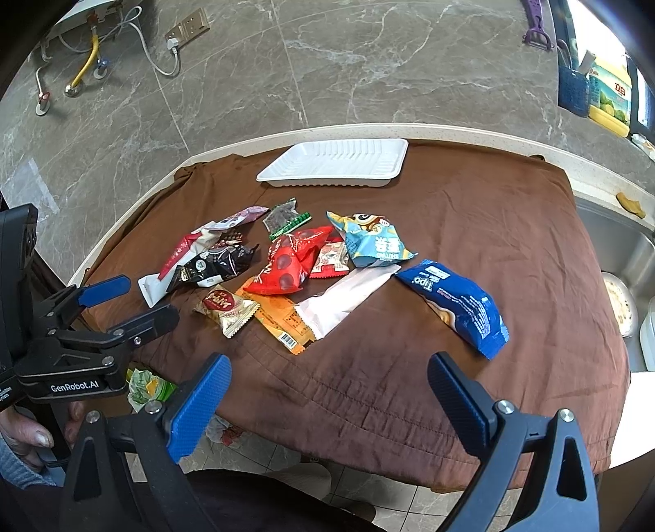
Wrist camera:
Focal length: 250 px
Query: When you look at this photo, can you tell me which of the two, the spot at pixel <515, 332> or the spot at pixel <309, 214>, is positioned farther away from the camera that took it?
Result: The spot at pixel <309, 214>
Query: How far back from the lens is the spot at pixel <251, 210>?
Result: 39.0 centimeters
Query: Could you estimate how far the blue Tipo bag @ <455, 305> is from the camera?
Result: 20.9 centimeters
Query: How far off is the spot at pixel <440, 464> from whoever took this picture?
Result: 14.6 centimeters
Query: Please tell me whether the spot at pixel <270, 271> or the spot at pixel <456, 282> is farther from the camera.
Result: The spot at pixel <270, 271>
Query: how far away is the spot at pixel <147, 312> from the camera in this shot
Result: 13.2 centimeters
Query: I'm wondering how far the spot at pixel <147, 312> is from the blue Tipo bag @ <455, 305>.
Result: 24.6 centimeters
